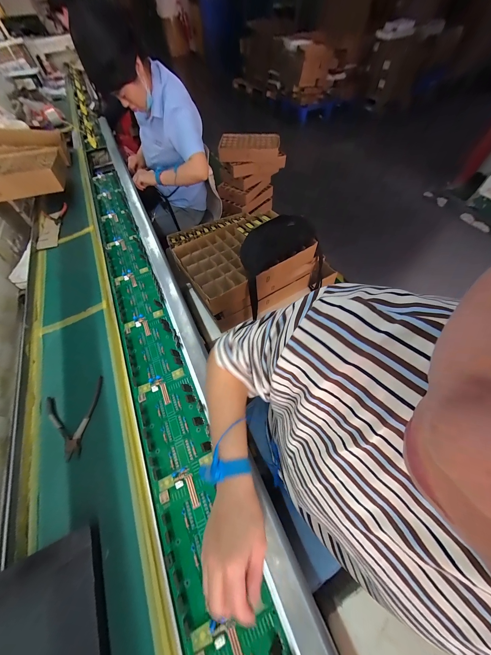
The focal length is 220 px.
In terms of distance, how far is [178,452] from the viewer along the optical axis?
0.387 m

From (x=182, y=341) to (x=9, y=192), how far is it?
889 mm

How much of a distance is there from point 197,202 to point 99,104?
455 millimetres

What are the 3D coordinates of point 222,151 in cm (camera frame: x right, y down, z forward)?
(-14.4, -108.0, 132.5)

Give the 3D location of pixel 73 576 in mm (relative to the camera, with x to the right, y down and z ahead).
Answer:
(-232, 335, 290)

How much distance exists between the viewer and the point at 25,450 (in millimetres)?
401

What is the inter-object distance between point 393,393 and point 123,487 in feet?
1.573

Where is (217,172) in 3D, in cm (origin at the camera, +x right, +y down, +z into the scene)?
(-19.6, -107.1, 148.7)

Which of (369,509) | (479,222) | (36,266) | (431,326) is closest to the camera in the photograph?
(431,326)

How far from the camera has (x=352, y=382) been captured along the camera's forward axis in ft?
0.648

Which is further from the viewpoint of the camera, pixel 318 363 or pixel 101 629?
pixel 101 629

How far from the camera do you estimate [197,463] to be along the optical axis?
1.238 ft

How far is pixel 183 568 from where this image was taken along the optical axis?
1.018 feet

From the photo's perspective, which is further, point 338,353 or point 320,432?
point 320,432

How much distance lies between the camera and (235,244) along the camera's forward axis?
699 millimetres

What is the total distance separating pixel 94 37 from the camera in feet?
2.163

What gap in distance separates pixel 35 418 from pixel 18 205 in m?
1.019

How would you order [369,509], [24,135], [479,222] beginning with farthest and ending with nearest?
[479,222] → [24,135] → [369,509]

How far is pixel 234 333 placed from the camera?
1.189ft

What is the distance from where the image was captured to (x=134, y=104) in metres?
0.791

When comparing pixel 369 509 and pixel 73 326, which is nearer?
pixel 369 509

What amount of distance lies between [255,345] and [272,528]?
0.279 meters

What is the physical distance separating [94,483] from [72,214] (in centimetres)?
90.0
